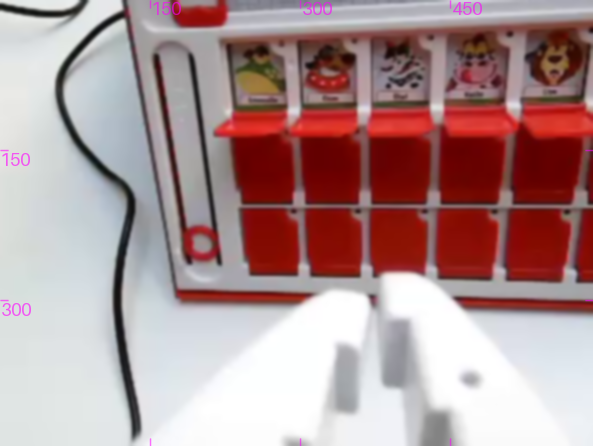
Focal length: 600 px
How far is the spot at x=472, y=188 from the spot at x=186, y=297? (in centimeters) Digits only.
15.5
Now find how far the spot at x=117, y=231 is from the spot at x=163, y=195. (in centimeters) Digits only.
6.3
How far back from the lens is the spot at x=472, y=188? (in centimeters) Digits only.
26.9
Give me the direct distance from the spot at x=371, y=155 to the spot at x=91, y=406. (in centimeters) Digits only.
18.3
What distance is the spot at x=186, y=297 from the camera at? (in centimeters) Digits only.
31.5
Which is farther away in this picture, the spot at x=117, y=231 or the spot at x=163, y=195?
spot at x=117, y=231
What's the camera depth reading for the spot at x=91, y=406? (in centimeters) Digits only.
29.5
